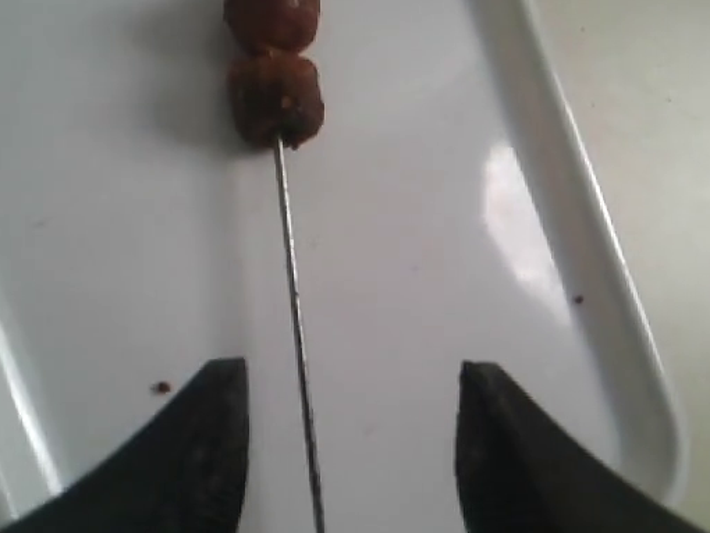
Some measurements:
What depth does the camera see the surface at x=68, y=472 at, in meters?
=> Depth: 0.17 m.
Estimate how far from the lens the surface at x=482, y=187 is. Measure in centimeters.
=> I'd estimate 22 cm.
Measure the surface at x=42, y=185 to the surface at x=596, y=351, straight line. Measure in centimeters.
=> I'd say 18 cm.
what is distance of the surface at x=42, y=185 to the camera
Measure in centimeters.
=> 17 cm or so.
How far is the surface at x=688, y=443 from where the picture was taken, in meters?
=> The surface at x=688, y=443 sits about 0.24 m away.
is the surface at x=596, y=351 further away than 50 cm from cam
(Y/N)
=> N
